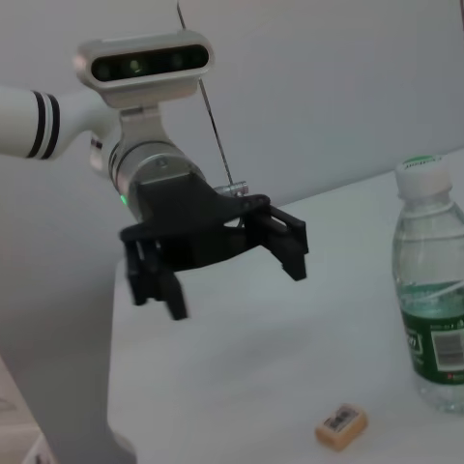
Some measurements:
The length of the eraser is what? About 35 mm.
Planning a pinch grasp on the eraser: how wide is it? About 22 mm.
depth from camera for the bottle About 377 mm.
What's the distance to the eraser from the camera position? About 405 mm.
